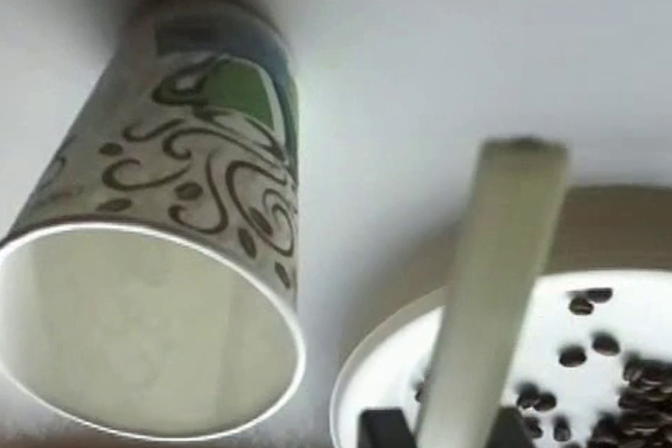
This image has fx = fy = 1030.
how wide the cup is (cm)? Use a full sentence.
The physical width of the cup comes out to 7.1 cm.
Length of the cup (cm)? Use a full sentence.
The maximum extent of the cup is roughly 11.6 cm.
